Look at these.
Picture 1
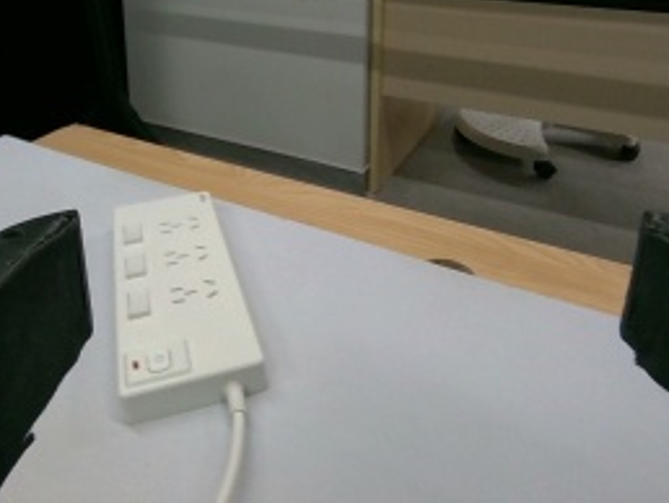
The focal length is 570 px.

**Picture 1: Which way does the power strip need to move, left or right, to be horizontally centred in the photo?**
right

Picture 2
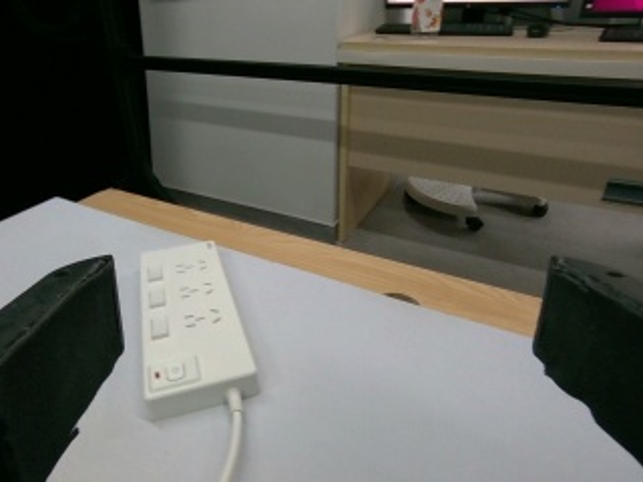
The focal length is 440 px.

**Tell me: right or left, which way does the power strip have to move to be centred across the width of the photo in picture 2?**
right

